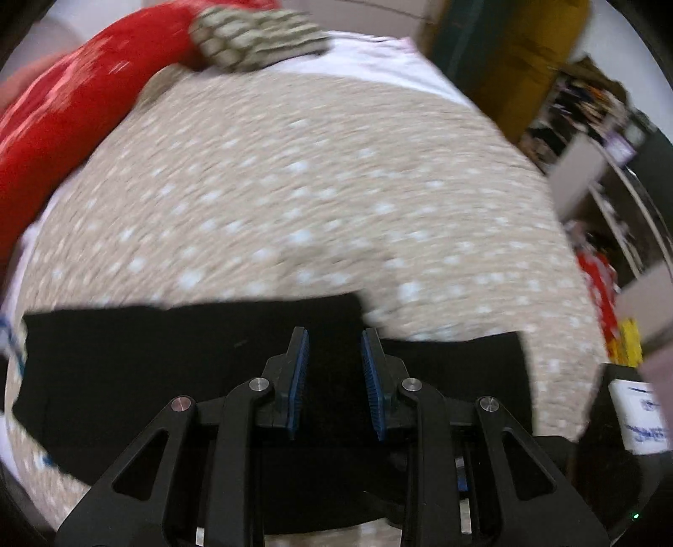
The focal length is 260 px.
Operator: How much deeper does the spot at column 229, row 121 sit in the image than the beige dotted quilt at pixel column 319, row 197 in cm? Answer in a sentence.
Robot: From the camera, the spot at column 229, row 121 is more distant than the beige dotted quilt at pixel column 319, row 197 by 4.8 centimetres.
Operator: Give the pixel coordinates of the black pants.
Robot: column 125, row 370
